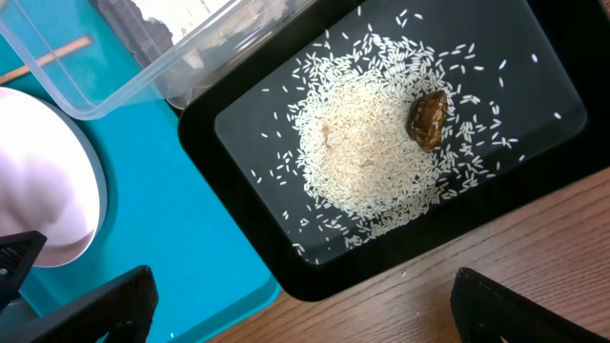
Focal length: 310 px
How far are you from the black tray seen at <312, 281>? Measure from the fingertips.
19.2 centimetres, roughly.
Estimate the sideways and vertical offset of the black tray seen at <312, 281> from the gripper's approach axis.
Go 0.8 centimetres to the right and 13.3 centimetres down.
